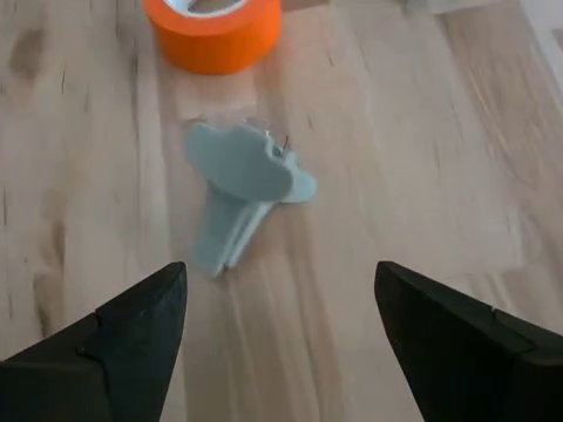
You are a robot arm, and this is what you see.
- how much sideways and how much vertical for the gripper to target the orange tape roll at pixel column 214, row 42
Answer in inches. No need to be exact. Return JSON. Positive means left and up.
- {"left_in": 1, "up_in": 3}
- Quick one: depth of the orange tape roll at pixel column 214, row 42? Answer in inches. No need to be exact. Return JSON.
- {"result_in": 6}
